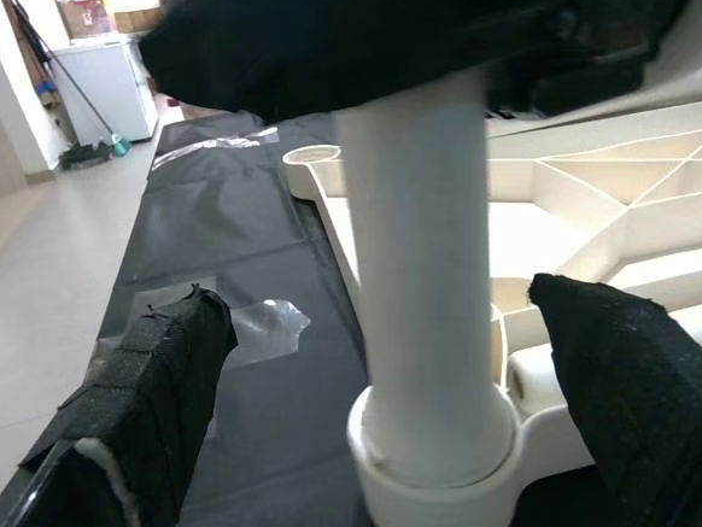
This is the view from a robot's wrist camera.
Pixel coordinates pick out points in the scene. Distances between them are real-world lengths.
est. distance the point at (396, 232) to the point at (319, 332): 17.9 cm.
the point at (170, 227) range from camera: 44.4 cm.
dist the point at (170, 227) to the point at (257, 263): 12.2 cm.
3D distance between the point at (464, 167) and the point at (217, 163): 51.4 cm.
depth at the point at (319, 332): 28.7 cm.
